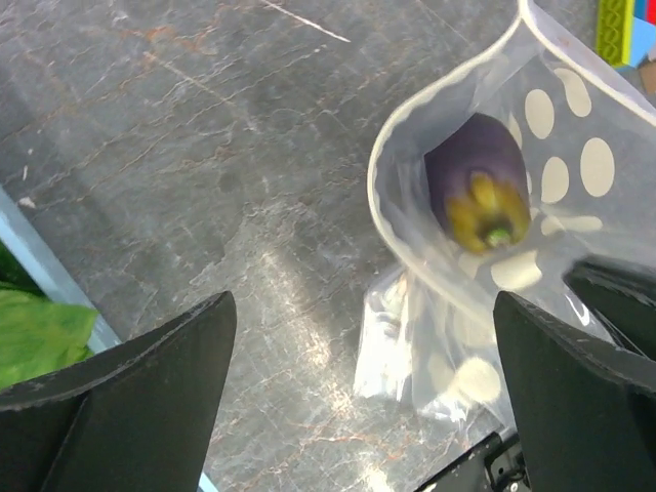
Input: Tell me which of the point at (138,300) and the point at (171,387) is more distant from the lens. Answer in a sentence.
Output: Measured from the camera, the farther of the point at (138,300) and the point at (171,387) is the point at (138,300).
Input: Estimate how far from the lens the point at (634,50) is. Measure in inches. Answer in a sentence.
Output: The point at (634,50) has a depth from the camera of 15.8 inches.
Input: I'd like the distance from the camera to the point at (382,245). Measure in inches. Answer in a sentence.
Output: The distance from the camera to the point at (382,245) is 14.1 inches.
